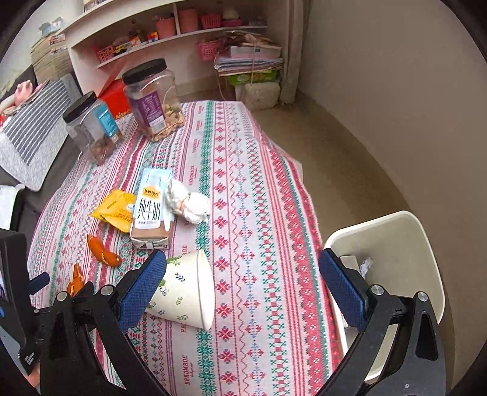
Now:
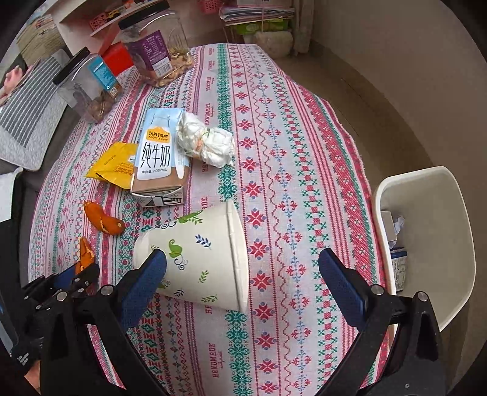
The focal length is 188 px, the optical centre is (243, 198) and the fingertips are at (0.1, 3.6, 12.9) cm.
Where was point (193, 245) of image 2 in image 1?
[173, 280]
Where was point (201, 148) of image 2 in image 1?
[183, 209]
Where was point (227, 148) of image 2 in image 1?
[203, 209]
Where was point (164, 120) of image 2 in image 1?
[156, 180]
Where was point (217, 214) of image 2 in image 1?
[190, 260]
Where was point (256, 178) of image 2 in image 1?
[224, 233]
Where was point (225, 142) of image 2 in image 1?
[202, 204]
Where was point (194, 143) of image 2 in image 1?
[178, 205]
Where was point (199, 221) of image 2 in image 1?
[178, 264]
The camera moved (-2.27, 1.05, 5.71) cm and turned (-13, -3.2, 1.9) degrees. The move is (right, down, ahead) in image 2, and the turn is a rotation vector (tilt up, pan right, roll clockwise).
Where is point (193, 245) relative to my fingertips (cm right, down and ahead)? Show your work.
Same point in image 1: (173, 280)
Lens distortion: too large to triangulate
Depth by eye: about 11.7 cm
Right of the camera: about -3.3 cm
Down from the camera: about 3.1 cm
Offset = (right, down, depth) - fingertips = (-3.3, 3.1, 11.7) - (0.1, 3.6, 12.9) = (-3.4, -0.5, -1.2) cm
Would closing now pinch that exact spot? maybe
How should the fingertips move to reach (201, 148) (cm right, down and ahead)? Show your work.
Same point in image 1: (183, 209)
Lens distortion: too large to triangulate
Depth by eye: about 16.5 cm
Right of the camera: about -3.9 cm
Down from the camera: about -4.6 cm
Offset = (right, down, depth) - fingertips = (-3.9, -4.6, 16.5) - (0.1, 3.6, 12.9) = (-4.0, -8.2, 3.6) cm
Would closing now pinch that exact spot? no
